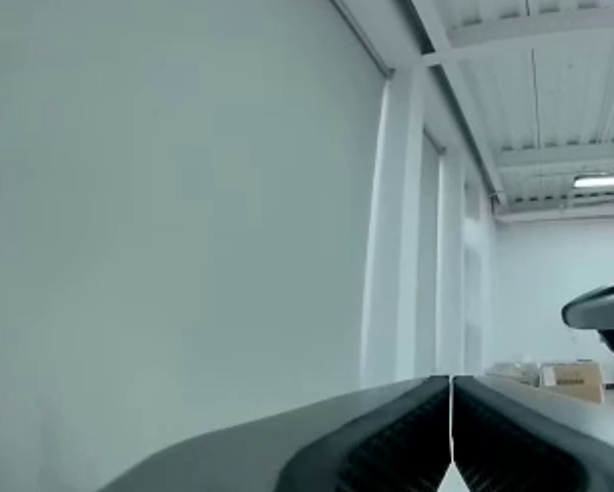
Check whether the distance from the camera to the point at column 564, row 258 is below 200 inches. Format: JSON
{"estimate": true}
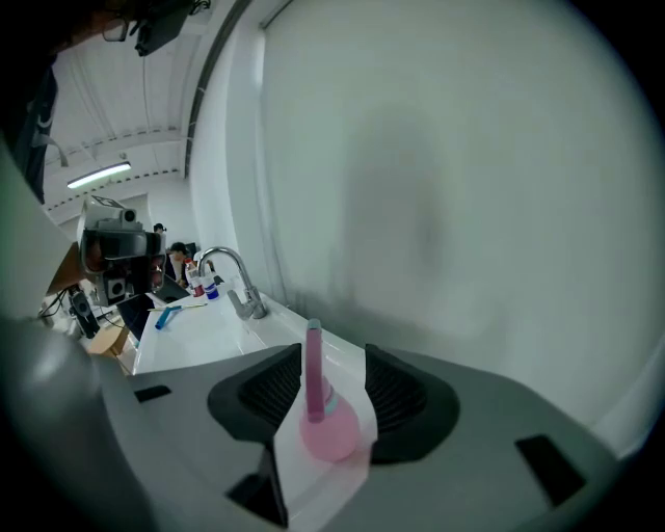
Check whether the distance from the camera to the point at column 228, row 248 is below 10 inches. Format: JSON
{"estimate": false}
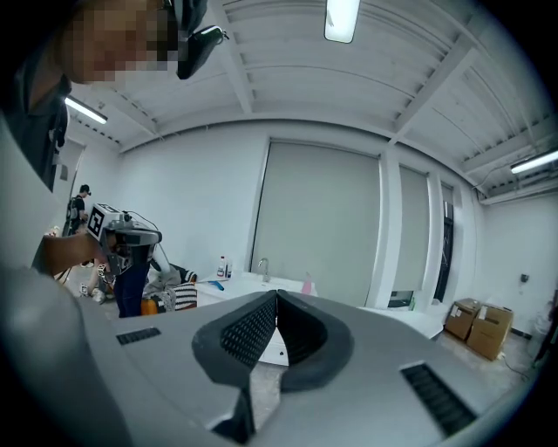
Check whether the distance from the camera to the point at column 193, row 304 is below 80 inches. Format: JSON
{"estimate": true}
